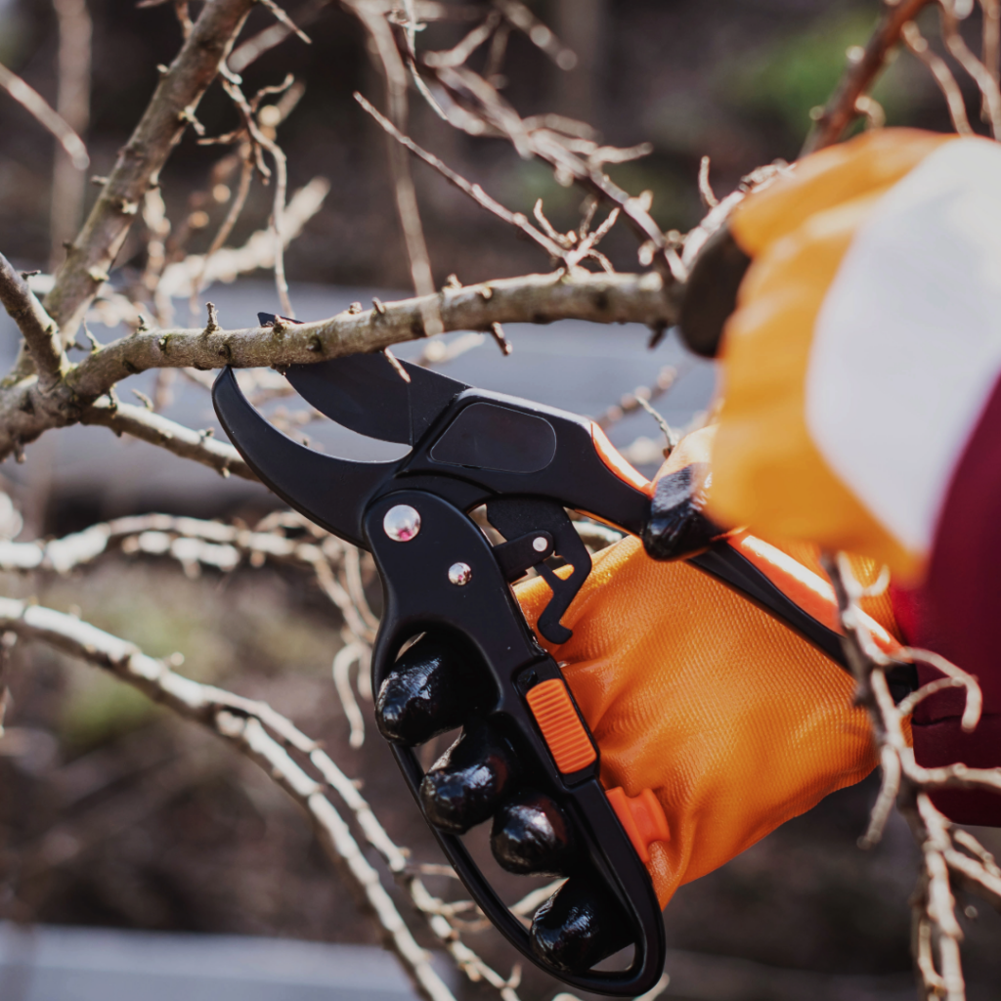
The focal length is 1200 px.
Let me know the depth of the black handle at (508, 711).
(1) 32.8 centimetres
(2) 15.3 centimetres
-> 1
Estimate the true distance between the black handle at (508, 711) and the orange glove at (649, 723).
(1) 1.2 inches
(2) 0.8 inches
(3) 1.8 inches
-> 3
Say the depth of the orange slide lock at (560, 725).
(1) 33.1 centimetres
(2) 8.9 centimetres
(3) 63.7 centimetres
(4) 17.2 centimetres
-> 1
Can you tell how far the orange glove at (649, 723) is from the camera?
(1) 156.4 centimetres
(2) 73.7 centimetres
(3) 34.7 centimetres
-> 3
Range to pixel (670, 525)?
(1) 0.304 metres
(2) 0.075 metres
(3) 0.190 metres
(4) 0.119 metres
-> 1
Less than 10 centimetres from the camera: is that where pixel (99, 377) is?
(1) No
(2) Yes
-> 1
